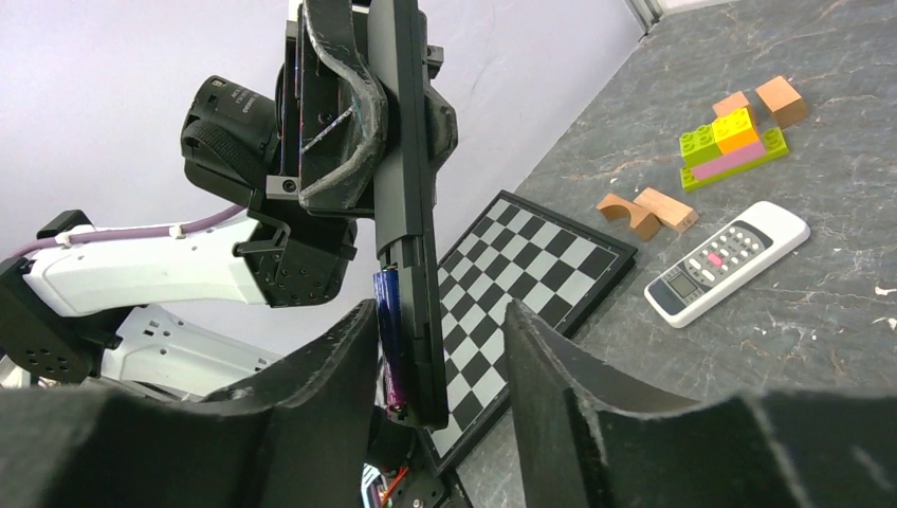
The scene depth at the white remote control @ (x=767, y=232) is thirty-eight centimetres.
From the image, the width of the white remote control @ (x=767, y=232) is estimated at five centimetres.
